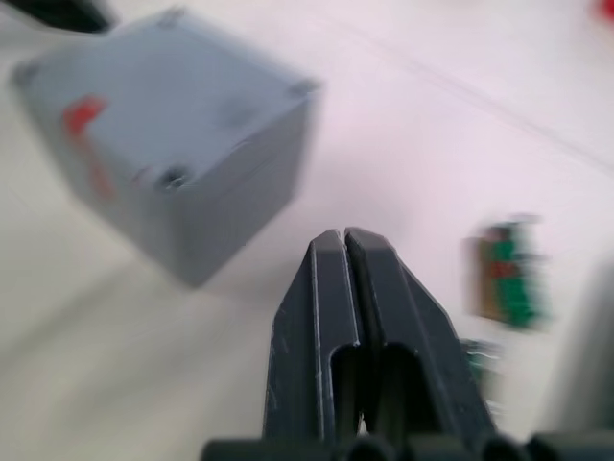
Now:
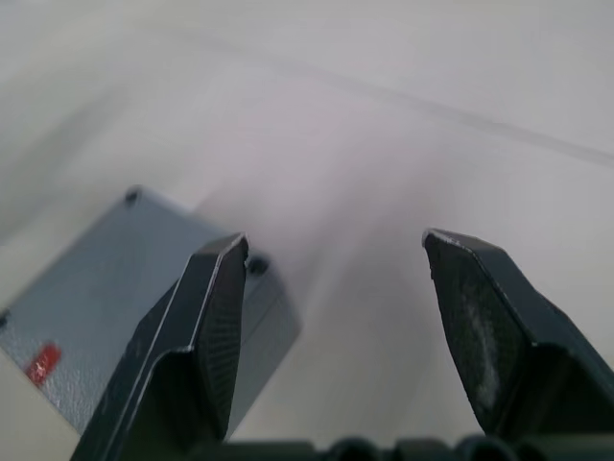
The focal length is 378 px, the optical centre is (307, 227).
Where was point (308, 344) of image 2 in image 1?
[287, 198]
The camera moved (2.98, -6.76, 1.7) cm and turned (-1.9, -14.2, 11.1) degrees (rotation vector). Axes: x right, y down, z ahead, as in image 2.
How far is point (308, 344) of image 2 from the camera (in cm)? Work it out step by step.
Match in image 1: (287, 198)
Lens distortion: small
With the camera's turn undone = (287, 198) rotated by (1.9, 14.2, -11.1) degrees = (375, 180)
Disparity in y = 180 - 344 = -164 px
Pixels from centre = 180 - 227 = -47 px
Depth = (focal length * move down - pixels from centre * move ahead) / disparity = (378 * (-6.76) - (-47) * 1.7) / (-164) = (-2555.28 - (-79.9)) / (-164) = -2475.38 / (-164) = 15.1 cm
